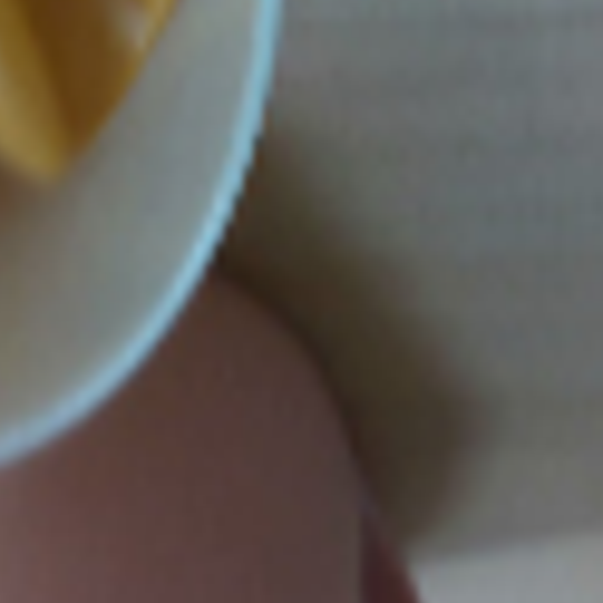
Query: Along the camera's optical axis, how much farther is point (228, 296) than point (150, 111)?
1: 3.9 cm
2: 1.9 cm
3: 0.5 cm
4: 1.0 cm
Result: 1: 3.9 cm
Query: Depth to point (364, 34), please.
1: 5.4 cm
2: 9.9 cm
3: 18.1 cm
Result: 3: 18.1 cm
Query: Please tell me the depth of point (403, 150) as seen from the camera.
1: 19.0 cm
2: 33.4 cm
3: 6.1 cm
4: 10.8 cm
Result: 1: 19.0 cm
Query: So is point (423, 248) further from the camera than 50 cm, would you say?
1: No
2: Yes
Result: 1: No
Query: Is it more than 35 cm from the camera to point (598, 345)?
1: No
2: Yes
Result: 1: No
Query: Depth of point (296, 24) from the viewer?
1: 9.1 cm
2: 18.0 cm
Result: 2: 18.0 cm
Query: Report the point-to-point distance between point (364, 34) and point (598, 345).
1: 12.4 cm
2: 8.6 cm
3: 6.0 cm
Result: 3: 6.0 cm
